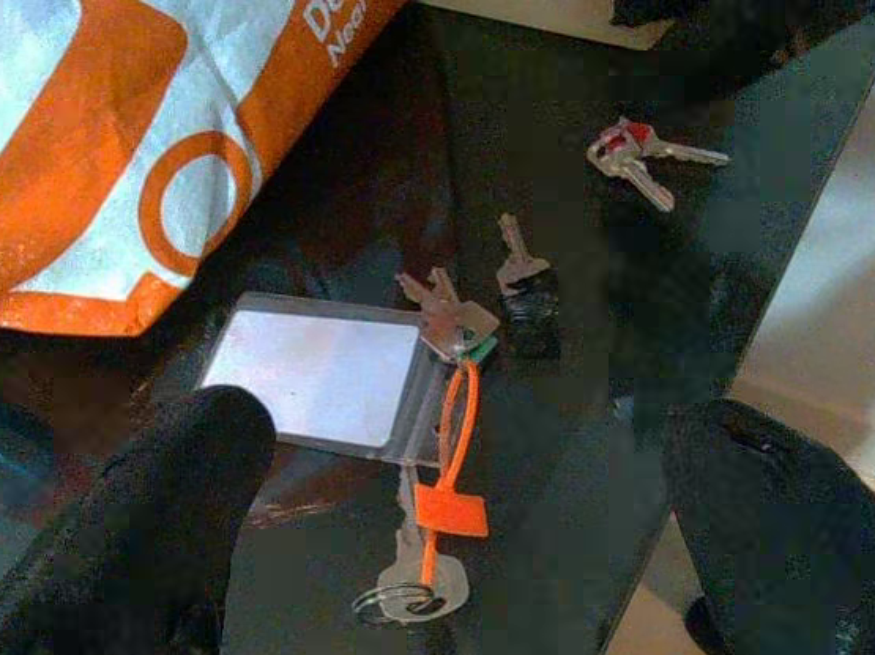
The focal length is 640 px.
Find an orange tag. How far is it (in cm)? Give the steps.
Pixel: (450, 512)
Opposite edges: (417, 505), (487, 520)
Span in pixels = √((487 − 417)² + (520 − 505)²) = 72 px
Physical span ≈ 2.3 cm
Depth = focal length × physical span / span in pixels = 640 × 2.3 / 72 = 20.4 cm
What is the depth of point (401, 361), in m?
0.241
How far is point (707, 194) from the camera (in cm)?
25.7
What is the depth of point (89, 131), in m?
0.217
